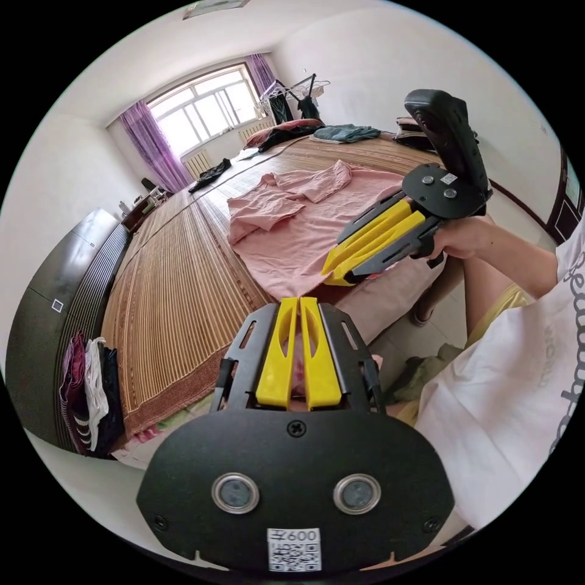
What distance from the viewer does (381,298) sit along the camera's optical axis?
35.7 cm

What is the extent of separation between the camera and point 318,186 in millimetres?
576

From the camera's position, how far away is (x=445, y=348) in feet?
1.458

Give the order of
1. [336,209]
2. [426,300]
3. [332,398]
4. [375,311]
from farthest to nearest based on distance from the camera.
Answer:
[426,300] → [336,209] → [375,311] → [332,398]

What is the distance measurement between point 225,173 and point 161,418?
166.5 centimetres

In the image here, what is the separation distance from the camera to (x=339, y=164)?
1.877ft

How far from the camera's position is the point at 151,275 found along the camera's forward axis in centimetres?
65.6

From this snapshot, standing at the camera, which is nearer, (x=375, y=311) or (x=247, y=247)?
(x=375, y=311)

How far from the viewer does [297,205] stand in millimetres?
529

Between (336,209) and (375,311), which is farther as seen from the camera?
(336,209)

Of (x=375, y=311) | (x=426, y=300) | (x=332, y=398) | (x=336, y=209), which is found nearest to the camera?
(x=332, y=398)

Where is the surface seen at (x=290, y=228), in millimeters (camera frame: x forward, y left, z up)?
(490, 16, 209)

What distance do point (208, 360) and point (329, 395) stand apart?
1.226 feet

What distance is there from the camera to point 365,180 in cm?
54.3

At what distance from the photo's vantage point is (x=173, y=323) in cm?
45.4

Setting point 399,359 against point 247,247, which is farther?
point 399,359

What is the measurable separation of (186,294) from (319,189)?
0.601 metres

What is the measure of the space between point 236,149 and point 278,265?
500.3cm

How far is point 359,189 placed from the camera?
1.716 feet

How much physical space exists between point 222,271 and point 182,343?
0.243 m

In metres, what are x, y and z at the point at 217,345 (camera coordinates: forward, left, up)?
(0.367, 0.182, -0.109)

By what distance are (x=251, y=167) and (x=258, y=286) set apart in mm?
1116

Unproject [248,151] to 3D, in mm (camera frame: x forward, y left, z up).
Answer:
(1393, 504, 1563)
